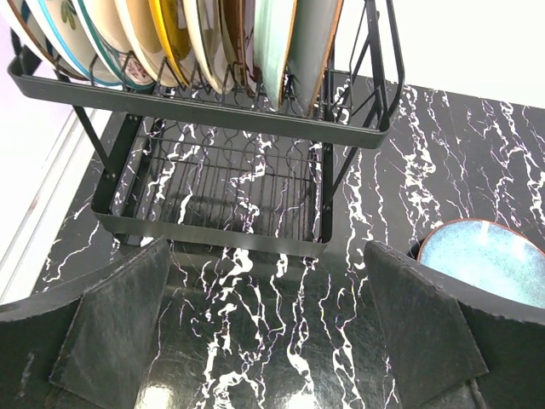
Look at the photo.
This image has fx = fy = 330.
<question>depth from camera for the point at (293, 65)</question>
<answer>The point at (293, 65) sits about 221 mm away.</answer>
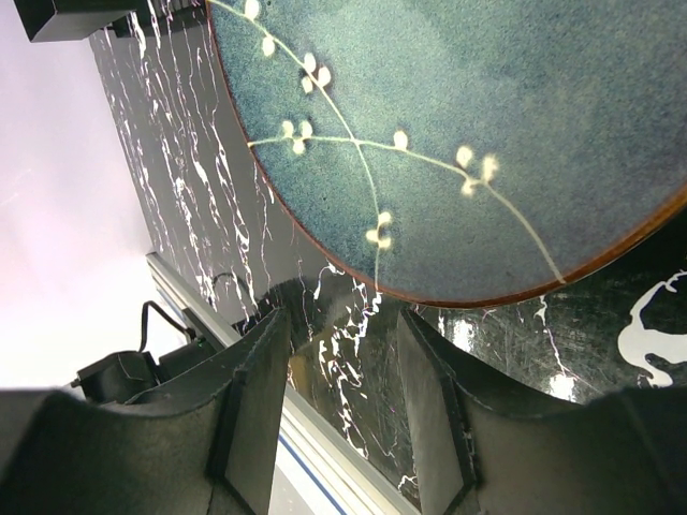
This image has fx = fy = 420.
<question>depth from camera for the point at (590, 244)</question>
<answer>The point at (590, 244) sits about 94 mm away.</answer>
